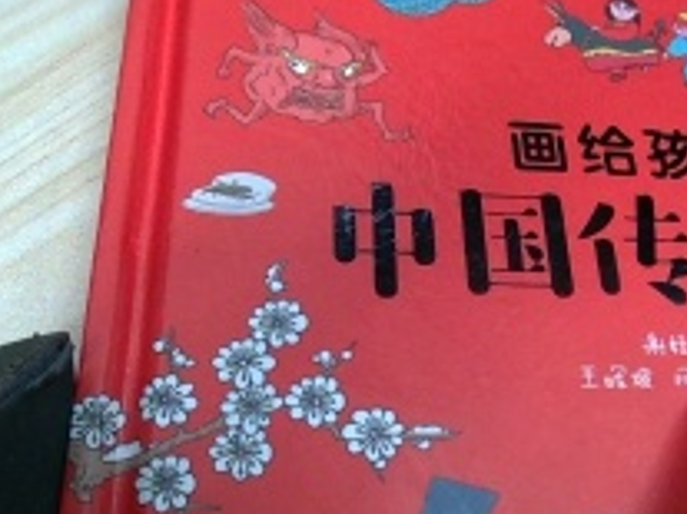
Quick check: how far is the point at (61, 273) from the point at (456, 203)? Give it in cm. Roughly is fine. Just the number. 6
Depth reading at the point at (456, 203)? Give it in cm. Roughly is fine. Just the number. 10
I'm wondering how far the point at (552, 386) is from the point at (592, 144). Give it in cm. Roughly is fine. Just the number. 4
